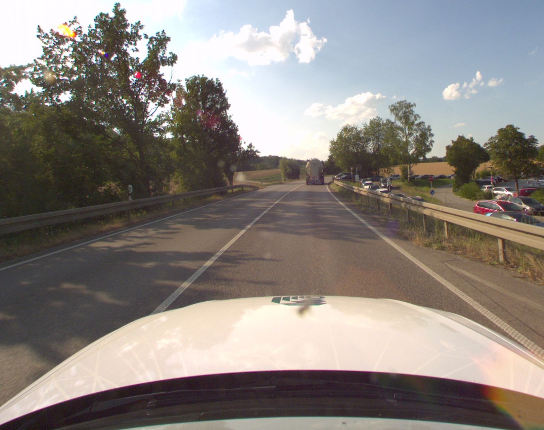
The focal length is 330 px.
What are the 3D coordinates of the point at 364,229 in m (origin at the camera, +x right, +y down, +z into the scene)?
(2.53, 0.37, 8.78)

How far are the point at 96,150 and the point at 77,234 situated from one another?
8.95 m

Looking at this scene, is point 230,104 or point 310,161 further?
point 310,161

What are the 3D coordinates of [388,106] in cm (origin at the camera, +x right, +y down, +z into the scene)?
(2105, -1906, 5527)

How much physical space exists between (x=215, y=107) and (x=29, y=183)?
1826 centimetres

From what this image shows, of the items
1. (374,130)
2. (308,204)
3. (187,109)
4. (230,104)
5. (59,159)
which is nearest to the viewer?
(59,159)

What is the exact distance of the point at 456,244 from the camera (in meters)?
6.47

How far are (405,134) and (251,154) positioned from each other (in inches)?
1103

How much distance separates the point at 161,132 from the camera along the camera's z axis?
25548 mm

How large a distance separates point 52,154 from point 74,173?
6.60 ft

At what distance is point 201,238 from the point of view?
8.32 meters

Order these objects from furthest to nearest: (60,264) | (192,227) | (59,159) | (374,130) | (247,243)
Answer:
(374,130) > (59,159) > (192,227) > (247,243) > (60,264)

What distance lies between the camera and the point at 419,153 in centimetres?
5505

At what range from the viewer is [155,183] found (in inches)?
802

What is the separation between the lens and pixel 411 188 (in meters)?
49.4

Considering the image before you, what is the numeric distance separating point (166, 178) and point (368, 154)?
209 ft

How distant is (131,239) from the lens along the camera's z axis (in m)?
8.59

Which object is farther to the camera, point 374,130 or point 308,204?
point 374,130

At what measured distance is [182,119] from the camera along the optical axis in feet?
81.7

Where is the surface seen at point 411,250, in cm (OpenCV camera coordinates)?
(274, 67, 629)

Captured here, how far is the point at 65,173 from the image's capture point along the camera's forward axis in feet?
52.8

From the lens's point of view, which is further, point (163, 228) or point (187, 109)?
point (187, 109)

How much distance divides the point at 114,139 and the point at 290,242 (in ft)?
50.9
